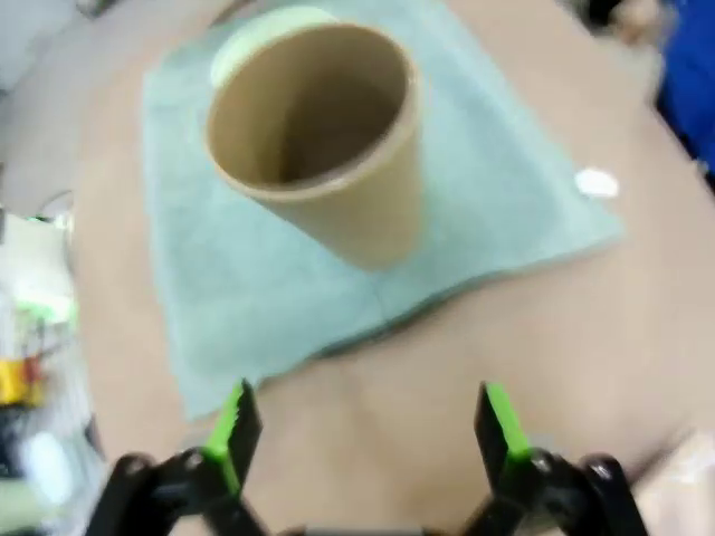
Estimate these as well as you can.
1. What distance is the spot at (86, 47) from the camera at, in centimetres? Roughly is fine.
214 centimetres.
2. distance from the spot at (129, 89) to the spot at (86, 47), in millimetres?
2820 millimetres.
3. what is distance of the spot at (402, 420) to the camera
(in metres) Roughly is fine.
0.26 metres.
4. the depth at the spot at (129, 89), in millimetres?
434 millimetres.
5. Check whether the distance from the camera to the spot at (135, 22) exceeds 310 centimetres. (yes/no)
No.
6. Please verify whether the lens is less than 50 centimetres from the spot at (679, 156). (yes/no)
Yes.
